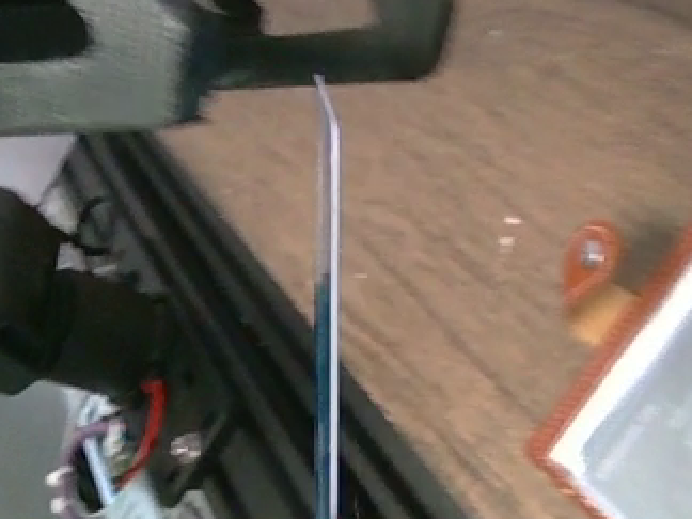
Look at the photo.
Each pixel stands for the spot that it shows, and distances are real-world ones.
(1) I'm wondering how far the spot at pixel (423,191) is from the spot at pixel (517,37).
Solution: Roughly 75 mm in a straight line.
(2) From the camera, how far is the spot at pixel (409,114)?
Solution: 387 mm, roughly.
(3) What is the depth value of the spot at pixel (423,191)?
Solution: It's about 362 mm away.
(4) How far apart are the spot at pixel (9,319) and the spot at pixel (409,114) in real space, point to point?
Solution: The distance is about 207 mm.
